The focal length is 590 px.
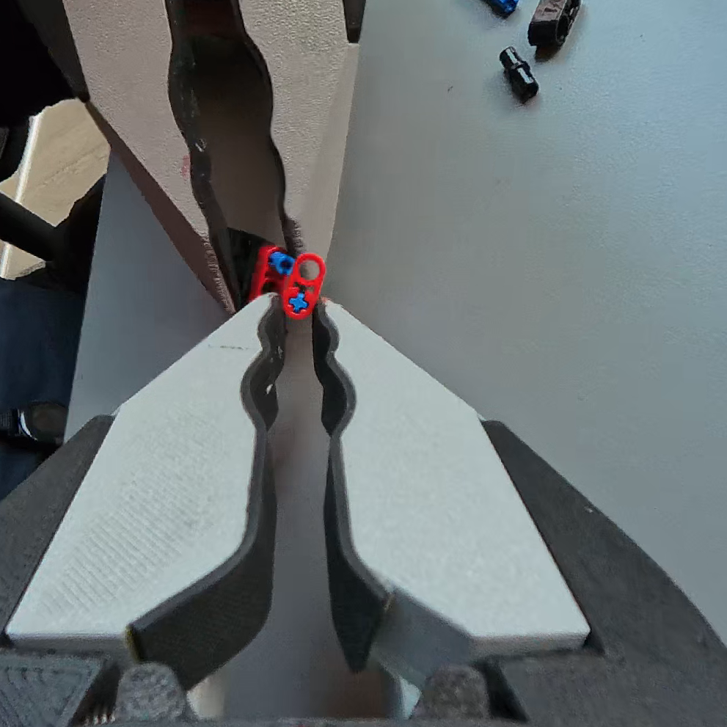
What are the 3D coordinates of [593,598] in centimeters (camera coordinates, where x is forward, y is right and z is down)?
(7.2, 2.6, 2.7)

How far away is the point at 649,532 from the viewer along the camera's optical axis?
0.410 ft

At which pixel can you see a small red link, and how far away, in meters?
(303,285), 0.140 meters

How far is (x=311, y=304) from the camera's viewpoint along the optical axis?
13.8 cm

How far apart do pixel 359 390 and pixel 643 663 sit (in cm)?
5.5

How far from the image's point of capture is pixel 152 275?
240mm

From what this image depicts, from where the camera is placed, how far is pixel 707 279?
13.2 cm

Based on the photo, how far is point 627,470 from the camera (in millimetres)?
130

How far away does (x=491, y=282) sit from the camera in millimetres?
158

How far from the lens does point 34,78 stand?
12.91 inches

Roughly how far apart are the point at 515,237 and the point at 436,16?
0.287ft

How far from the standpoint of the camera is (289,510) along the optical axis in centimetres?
17.2

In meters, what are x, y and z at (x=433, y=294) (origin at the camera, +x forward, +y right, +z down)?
(0.166, 0.018, -0.019)

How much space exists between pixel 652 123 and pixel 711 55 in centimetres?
1.8
